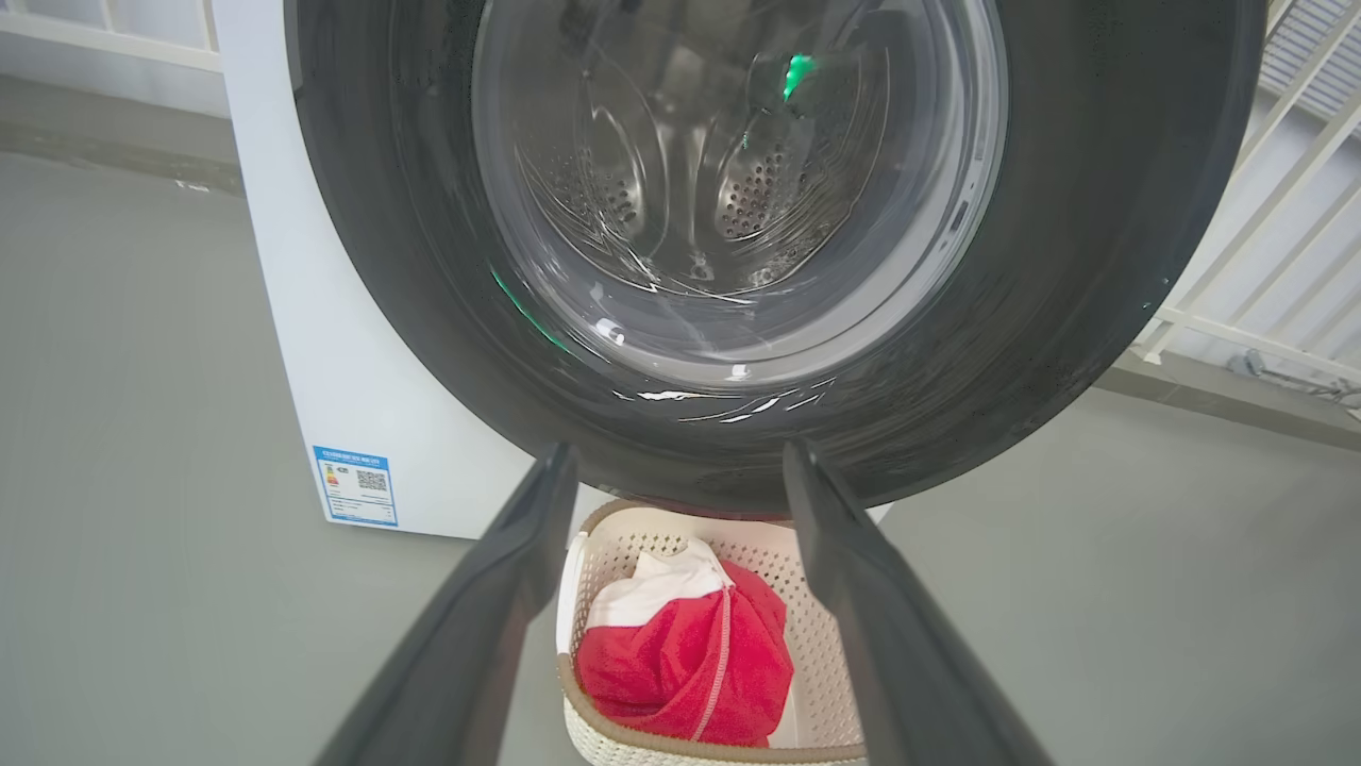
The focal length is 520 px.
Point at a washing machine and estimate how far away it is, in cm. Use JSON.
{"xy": [677, 179], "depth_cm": 38.0}
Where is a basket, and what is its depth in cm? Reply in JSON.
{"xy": [815, 737], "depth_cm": 44.6}
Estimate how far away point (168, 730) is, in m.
0.37
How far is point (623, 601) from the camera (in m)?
0.45
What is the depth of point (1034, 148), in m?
0.29
